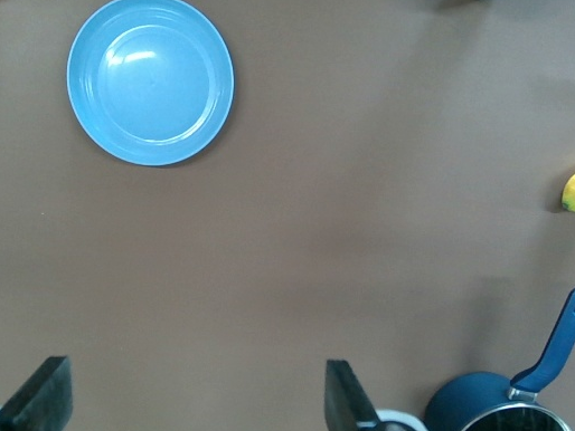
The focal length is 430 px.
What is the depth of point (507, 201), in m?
0.58
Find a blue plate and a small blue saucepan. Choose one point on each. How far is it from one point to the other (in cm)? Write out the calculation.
Blue plate: pixel (150, 68), depth ≈ 53.0 cm
Small blue saucepan: pixel (480, 403), depth ≈ 56.8 cm
Gap across the image ≈ 60.8 cm
Depth gap = 56.8 − 53.0 = 3.8 cm
Straight-line distance = √(gap across the image² + depth gap²) = √(60.8² + 3.8²) = 60.9 cm
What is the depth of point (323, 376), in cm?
62.8
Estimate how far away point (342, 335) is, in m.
0.61
